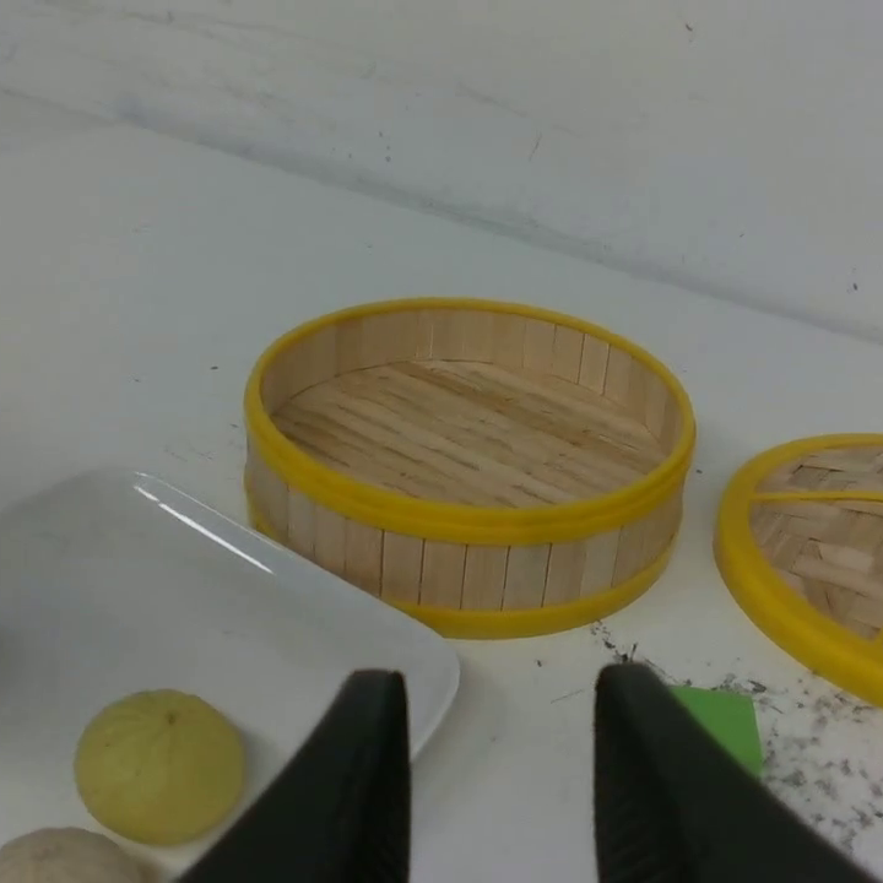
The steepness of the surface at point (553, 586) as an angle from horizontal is 89°.
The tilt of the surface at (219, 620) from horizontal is 2°.
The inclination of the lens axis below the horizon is 31°.
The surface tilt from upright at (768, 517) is 74°.
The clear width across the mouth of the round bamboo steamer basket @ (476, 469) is 21.3 cm.
